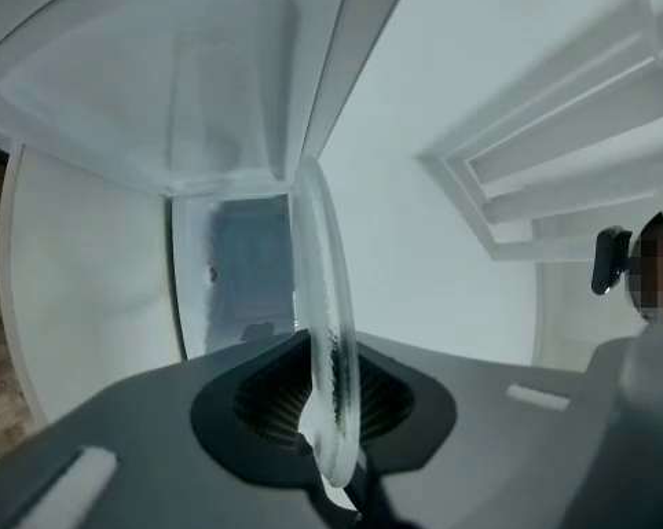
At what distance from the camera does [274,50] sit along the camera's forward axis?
0.07 metres

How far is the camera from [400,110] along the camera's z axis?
47.1 centimetres

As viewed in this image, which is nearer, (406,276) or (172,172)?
(172,172)

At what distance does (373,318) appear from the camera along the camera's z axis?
2.542 ft

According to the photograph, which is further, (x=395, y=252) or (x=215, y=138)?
(x=395, y=252)

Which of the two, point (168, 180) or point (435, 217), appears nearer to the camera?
point (168, 180)

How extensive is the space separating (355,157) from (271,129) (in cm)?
67.4

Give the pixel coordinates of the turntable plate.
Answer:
(326,283)

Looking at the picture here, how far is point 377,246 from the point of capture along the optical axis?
0.77 m

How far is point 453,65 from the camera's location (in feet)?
0.96

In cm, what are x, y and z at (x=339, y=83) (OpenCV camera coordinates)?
(0.6, -10.9, 9.7)

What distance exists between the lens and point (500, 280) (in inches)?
37.52

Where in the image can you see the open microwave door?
(198,51)

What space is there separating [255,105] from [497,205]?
1134 millimetres

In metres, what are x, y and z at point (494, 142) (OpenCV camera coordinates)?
(0.722, -0.502, 0.676)

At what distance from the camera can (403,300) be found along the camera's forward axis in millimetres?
803

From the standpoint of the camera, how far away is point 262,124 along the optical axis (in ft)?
0.47

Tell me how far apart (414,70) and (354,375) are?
545 mm

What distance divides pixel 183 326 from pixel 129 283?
0.398 feet
